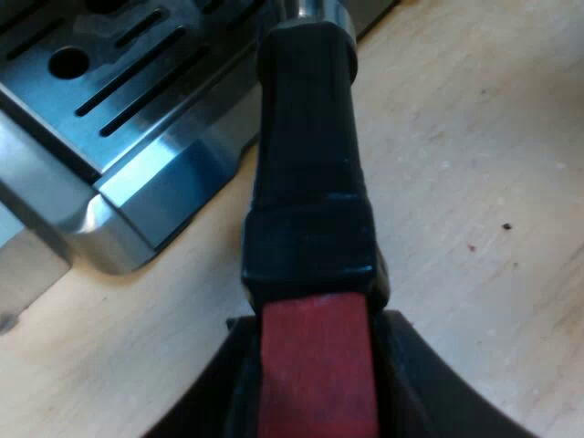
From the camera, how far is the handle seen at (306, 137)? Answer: About 12 centimeters from the camera.
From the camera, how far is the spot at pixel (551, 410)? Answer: About 25 centimeters from the camera.
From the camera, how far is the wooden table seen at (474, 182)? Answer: About 30 centimeters from the camera.
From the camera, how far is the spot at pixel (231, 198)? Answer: About 29 centimeters from the camera.
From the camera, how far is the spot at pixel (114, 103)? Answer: About 25 centimeters from the camera.
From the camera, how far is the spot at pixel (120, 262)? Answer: About 25 centimeters from the camera.
